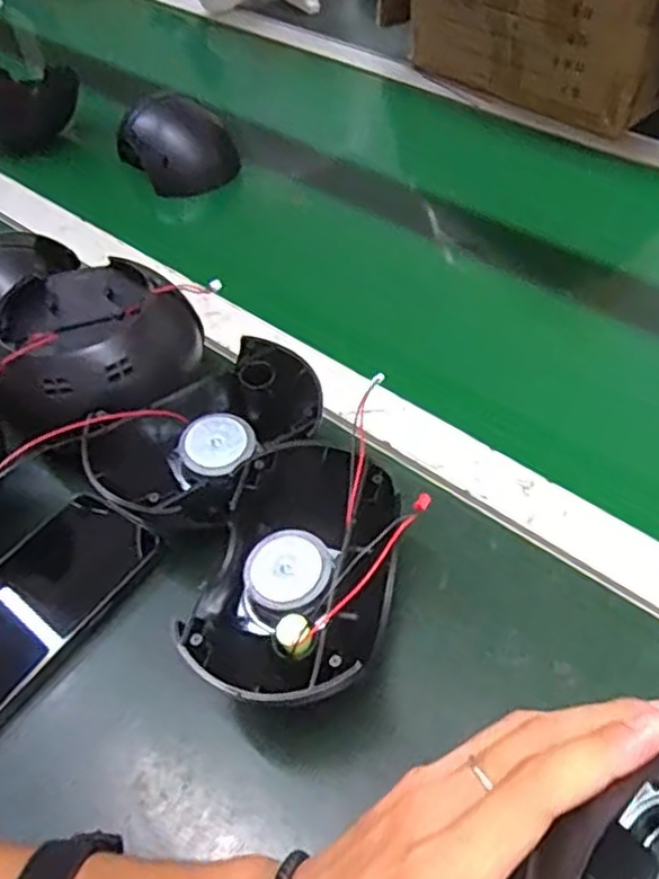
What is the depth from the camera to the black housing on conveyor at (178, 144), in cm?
72.1
